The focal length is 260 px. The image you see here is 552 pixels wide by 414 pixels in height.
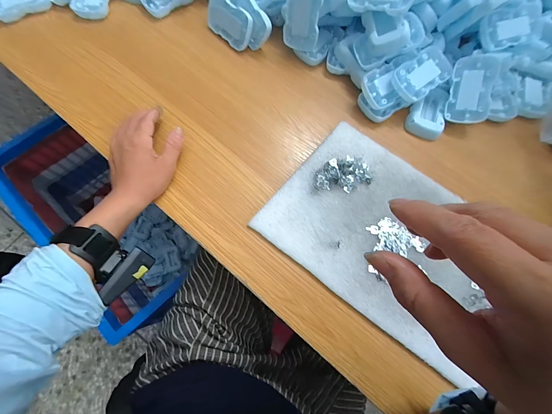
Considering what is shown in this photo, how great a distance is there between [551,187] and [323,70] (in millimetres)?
372

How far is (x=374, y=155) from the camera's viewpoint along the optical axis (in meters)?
0.366

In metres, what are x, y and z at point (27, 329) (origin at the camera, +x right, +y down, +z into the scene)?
(-0.205, 0.102, 0.212)

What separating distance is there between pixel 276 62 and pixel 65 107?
327 millimetres

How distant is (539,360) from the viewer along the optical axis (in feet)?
0.287

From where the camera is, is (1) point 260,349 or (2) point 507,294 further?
(1) point 260,349

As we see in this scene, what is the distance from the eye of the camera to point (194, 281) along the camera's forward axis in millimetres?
408

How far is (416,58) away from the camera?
0.369 metres

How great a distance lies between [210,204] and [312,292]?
0.561 feet

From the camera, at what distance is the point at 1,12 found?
1.373ft

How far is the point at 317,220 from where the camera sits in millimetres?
332

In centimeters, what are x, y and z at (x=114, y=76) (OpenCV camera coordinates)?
(-25.1, -20.2, 39.8)

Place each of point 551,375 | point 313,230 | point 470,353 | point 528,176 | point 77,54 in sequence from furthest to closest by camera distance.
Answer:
point 77,54
point 528,176
point 313,230
point 470,353
point 551,375

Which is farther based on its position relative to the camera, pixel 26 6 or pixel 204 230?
pixel 26 6

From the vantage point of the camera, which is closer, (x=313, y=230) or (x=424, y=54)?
(x=313, y=230)

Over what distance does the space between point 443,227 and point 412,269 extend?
27 mm

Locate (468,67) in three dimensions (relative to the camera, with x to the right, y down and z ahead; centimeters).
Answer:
(26.8, -19.4, 35.9)

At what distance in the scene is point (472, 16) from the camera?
37.2 centimetres

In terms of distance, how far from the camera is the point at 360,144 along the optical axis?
371 millimetres

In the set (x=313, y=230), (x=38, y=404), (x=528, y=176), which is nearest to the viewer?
(x=313, y=230)

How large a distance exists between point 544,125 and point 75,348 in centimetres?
134.9

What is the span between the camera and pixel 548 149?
1.242ft

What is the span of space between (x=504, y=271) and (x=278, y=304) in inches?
9.58
